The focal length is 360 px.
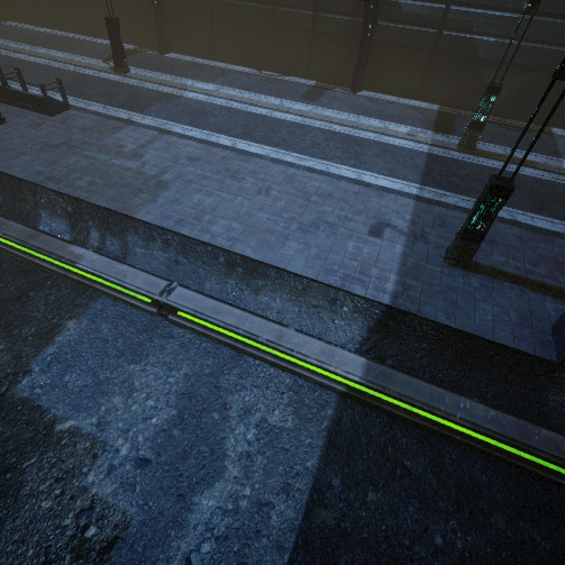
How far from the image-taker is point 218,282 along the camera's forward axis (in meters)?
9.77

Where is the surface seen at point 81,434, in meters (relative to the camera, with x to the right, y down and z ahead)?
(-4.03, 3.02, 7.09)

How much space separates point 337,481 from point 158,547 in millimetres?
3316

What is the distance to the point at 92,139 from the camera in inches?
519

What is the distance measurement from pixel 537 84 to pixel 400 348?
1583 cm

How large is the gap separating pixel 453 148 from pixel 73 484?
1657 cm

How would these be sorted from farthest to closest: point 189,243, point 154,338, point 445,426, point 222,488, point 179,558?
point 189,243 → point 154,338 → point 445,426 → point 222,488 → point 179,558

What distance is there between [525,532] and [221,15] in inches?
944

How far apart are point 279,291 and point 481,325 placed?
4.81 metres

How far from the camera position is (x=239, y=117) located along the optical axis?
15.6 metres

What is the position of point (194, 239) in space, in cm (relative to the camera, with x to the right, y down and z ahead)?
(-246, -120, 985)

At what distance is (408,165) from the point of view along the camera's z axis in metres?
13.7

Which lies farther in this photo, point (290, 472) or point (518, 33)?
point (518, 33)

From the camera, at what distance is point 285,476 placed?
22.9ft

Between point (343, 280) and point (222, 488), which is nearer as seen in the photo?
point (222, 488)

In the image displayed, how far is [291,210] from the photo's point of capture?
36.4ft

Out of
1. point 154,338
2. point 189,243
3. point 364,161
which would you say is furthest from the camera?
point 364,161

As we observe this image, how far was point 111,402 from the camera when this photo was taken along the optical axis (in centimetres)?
758

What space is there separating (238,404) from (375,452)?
2.94 metres

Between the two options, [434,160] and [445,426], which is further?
[434,160]

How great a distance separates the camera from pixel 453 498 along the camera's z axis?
7074mm

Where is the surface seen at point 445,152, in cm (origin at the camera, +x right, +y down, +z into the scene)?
(656, -531, 1476)

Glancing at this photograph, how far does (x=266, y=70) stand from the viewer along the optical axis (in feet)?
67.2
